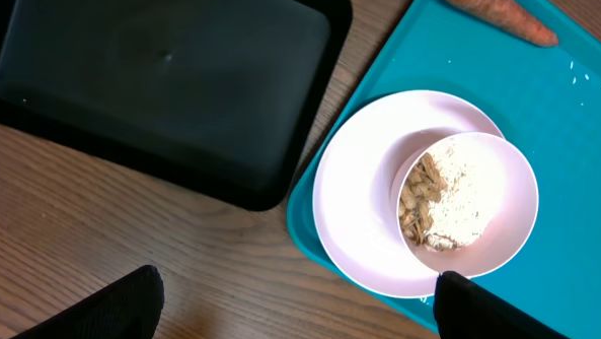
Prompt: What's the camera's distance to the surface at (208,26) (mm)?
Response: Its depth is about 276 mm.

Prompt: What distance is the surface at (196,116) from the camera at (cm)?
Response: It's 28.4 cm away.

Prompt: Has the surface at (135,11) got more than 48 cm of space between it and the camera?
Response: no

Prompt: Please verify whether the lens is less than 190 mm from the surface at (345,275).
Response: no

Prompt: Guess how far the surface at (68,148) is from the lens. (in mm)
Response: 281 mm.

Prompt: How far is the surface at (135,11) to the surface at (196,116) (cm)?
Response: I'd say 9.8 cm.

